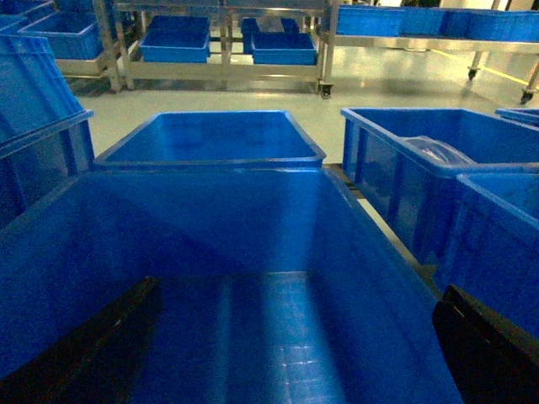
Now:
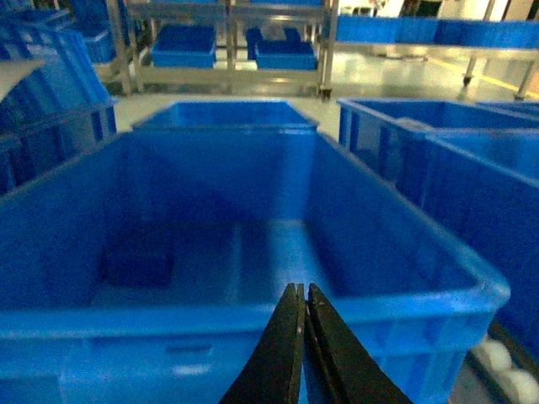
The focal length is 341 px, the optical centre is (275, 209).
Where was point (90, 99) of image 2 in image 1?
[56, 116]
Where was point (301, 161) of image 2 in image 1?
[304, 204]
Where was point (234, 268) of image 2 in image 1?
[220, 353]
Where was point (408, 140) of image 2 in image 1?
[431, 175]
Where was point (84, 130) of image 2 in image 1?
[49, 153]
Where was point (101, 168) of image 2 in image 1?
[42, 237]
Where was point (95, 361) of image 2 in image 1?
out of view
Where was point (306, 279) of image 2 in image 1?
[310, 372]
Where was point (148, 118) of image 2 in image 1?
[120, 144]
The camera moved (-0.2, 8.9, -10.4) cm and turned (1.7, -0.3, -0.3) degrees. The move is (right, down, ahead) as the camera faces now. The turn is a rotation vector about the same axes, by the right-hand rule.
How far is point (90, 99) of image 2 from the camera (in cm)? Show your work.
Same point in image 1: (56, 116)
Lens distortion: small
Without the rotation = (56, 116) rotated by (-1.7, 0.3, 0.3) degrees = (61, 126)
Parallax in x = 61 - 90 = -29 px
Pixels from centre = 61 - 275 = -214 px
Depth = (focal length · move right - pixels from centre · move ahead) / parallax = (341 · (-0.2) - (-214) · (-10.4)) / (-29) = (-68.2 - 2225.6) / (-29) = -2293.8 / (-29) = 79.1 cm
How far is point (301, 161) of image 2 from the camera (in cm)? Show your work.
Same point in image 1: (304, 204)
Lens distortion: small
Without the rotation = (304, 204) rotated by (-1.7, 0.3, 0.3) degrees = (306, 214)
Parallax in y = 214 - 161 = 53 px
Pixels from centre = 214 - 209 = 5 px
Depth = (focal length · move down - pixels from centre · move ahead) / parallax = (341 · 8.9 - 5 · (-10.4)) / 53 = (3034.9 - (-52)) / 53 = 3086.9 / 53 = 58.2 cm
